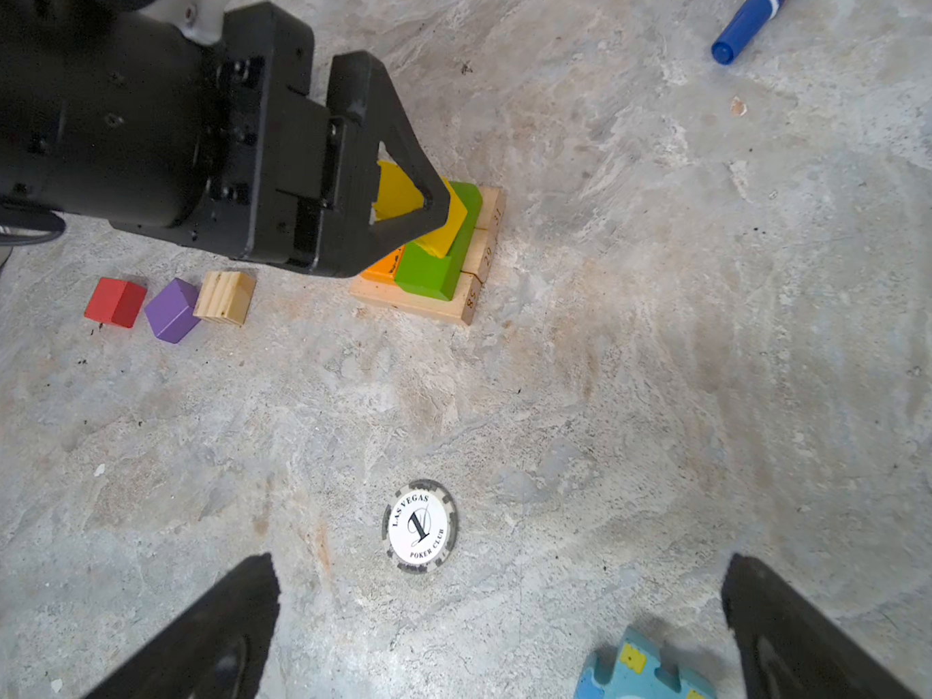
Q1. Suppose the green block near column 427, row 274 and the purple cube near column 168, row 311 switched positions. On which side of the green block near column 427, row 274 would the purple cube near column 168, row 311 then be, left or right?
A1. Right

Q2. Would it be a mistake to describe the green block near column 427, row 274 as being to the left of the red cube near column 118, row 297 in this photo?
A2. Yes

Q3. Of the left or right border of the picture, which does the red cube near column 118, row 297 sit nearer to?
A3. Left

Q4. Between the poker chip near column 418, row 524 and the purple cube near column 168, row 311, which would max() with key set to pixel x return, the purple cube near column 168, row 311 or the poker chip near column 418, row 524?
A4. The poker chip

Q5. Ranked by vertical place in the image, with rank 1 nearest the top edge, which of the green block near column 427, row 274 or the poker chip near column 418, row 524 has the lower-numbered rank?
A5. The green block

